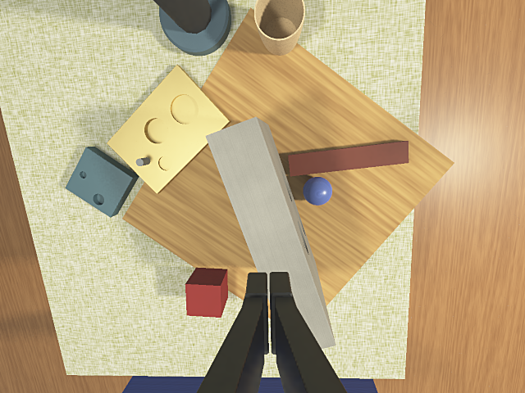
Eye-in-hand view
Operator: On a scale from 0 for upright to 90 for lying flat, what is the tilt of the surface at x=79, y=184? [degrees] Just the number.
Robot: 90
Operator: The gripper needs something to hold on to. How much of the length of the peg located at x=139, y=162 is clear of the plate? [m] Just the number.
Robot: 0.021
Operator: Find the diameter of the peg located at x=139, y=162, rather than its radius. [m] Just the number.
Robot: 0.011
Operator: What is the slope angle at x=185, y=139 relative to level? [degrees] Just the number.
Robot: 0
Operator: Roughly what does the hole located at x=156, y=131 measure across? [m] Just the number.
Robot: 0.036
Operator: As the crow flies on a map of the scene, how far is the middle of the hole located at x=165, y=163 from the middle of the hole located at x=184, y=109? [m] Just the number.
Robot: 0.081
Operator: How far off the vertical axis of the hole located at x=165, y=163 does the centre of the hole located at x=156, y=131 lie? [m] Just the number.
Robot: 0.046
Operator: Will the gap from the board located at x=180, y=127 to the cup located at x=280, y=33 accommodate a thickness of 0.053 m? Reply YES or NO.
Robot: YES
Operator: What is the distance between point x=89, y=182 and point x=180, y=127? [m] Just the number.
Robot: 0.161
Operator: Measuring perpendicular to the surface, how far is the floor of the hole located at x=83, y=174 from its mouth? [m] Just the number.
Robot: 0.006
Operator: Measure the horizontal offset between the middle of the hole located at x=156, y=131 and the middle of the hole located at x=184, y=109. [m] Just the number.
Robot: 0.051
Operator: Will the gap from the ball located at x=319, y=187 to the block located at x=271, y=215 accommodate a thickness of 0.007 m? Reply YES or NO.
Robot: YES
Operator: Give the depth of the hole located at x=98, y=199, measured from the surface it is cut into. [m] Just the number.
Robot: 0.009
